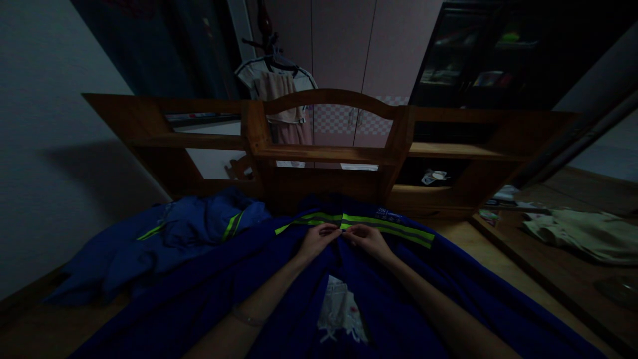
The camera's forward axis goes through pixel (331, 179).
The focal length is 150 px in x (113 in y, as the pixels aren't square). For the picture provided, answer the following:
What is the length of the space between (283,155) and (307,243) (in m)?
0.28

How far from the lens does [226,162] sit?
91.6cm

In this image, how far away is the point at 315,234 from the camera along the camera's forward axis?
364 millimetres

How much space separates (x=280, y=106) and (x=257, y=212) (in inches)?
14.55

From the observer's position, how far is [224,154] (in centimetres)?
87.9

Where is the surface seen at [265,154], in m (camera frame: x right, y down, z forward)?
(-0.161, -0.083, 0.380)

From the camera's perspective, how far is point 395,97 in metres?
1.29

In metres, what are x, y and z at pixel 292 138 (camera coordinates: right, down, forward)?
(-0.321, -0.466, 1.304)

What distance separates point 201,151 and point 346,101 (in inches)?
33.20

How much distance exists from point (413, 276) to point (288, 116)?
1286mm

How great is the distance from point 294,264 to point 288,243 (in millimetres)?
94

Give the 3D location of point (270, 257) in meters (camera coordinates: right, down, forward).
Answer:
(-0.130, 0.220, 0.332)

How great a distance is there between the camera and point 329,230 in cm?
40.7

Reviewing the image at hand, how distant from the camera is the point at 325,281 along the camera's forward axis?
0.997ft

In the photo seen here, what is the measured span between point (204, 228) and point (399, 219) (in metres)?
0.47

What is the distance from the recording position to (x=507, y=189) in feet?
4.48

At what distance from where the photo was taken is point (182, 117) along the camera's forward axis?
0.78 m

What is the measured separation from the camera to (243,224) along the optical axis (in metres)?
0.37
